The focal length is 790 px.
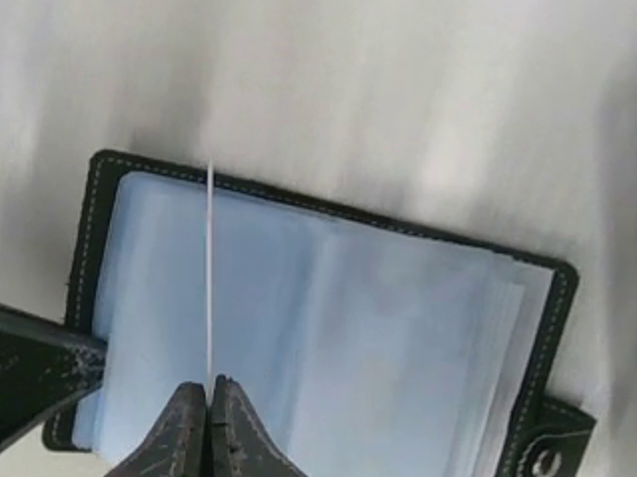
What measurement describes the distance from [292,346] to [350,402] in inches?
1.01

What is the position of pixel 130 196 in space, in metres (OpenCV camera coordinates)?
(-0.063, -0.014, 0.258)

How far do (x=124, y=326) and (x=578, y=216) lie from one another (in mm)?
148

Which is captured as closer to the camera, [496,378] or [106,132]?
[496,378]

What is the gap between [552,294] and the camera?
0.799ft

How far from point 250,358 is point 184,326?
25 mm

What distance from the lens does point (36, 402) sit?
23.4cm

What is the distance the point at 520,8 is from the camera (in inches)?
9.58

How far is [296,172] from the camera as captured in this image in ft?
0.855

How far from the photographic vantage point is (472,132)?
0.815ft

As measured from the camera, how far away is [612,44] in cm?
23.9

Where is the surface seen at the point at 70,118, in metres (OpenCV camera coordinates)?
(-0.089, -0.043, 0.277)

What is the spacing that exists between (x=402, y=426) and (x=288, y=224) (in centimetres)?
7.4

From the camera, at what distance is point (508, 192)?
247 millimetres

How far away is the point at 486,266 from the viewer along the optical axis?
0.803 feet

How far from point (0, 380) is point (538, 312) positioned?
16.4 cm

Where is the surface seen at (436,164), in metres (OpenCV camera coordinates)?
(0.036, -0.023, 0.251)

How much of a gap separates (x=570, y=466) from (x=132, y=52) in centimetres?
19.5

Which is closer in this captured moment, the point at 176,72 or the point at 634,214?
the point at 634,214

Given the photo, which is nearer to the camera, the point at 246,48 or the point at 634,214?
the point at 634,214

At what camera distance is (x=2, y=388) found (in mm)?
225
